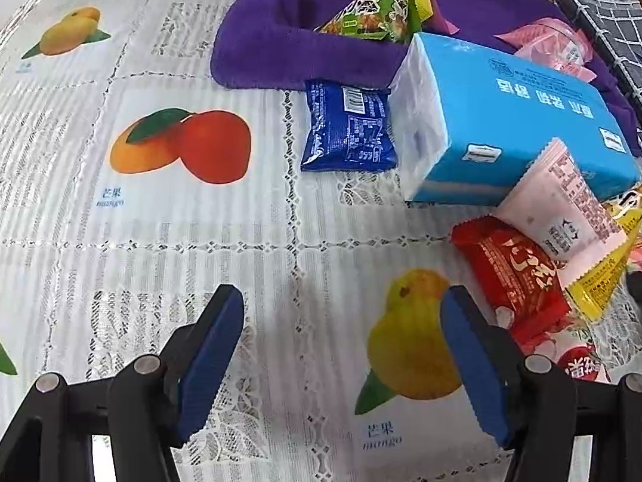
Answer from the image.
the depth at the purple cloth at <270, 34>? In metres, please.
Roughly 0.200 m.

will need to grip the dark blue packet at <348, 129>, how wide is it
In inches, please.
Roughly 1.8 in.

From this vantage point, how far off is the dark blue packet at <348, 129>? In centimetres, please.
Roughly 19.7 cm.

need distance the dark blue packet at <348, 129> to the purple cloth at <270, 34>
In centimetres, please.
Roughly 7.6 cm.

